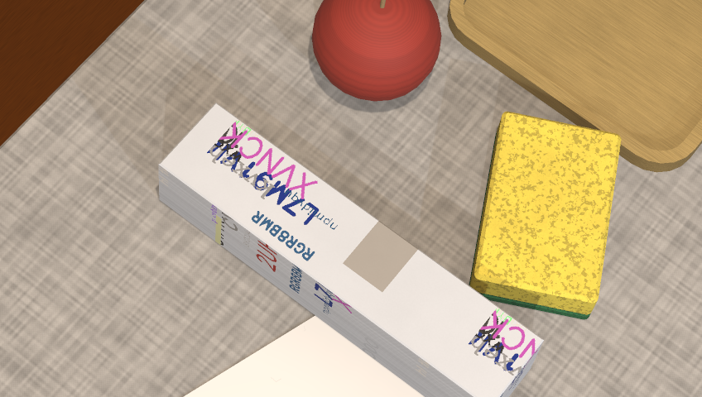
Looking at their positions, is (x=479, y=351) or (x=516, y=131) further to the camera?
(x=516, y=131)

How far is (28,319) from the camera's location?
3.157ft

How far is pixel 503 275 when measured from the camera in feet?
3.167

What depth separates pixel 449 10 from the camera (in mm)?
1050

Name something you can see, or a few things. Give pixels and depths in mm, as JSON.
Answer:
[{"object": "box", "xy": [343, 263], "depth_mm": 941}]

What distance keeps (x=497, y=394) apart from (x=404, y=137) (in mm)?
170

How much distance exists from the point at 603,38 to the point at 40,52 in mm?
829

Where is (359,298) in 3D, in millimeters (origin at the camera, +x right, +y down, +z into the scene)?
(4, 49, 934)

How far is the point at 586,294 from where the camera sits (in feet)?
3.165

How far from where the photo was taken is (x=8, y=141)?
100.3 centimetres

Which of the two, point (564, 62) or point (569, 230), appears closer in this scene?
point (569, 230)

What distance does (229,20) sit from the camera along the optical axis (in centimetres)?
104.5

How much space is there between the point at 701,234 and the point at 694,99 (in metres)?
0.079

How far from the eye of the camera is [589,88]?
104.2cm

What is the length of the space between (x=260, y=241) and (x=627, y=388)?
7.93 inches

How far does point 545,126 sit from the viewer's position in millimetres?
1003

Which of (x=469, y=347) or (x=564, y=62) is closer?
(x=469, y=347)

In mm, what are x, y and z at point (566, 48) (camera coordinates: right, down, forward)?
(118, -83, 1051)
